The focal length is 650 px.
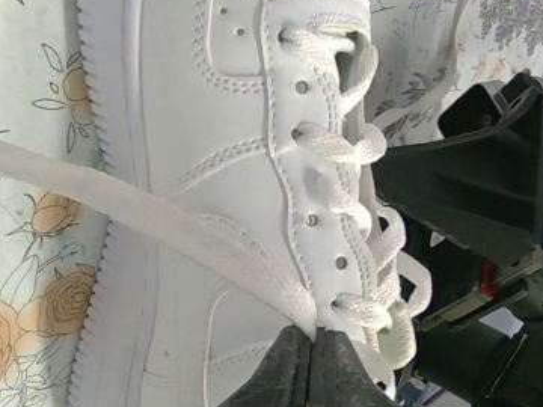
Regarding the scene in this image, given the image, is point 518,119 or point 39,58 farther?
point 518,119

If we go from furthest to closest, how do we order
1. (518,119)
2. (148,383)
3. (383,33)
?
(383,33), (518,119), (148,383)

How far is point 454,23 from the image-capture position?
0.394 m

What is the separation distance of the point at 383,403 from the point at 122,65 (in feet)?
0.479

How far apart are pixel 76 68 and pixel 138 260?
0.218 feet

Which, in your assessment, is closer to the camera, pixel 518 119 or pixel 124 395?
pixel 124 395

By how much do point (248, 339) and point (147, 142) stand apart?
0.069 metres

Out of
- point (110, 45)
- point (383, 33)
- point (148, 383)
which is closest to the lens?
point (110, 45)

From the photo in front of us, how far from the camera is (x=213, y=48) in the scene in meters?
0.189

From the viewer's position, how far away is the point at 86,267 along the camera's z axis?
24.9 centimetres

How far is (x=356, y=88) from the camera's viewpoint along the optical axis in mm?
205

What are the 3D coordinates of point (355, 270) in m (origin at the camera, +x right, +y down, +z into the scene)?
(0.026, 0.021, 0.201)

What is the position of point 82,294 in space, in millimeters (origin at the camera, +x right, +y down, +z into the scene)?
(-72, 35, 252)

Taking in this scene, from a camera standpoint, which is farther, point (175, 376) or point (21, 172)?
point (175, 376)

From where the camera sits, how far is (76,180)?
0.174m

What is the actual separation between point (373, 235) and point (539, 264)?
0.104 meters

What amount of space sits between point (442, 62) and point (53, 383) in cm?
28.6

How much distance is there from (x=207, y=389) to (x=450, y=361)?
316 millimetres

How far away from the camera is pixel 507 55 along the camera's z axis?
1.536 feet

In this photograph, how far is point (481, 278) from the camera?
285 millimetres

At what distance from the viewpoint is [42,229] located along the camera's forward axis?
0.755 ft

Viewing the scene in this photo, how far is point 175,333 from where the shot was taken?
0.217 metres

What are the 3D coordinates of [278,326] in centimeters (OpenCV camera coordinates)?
(0.2, 3.7, 19.3)
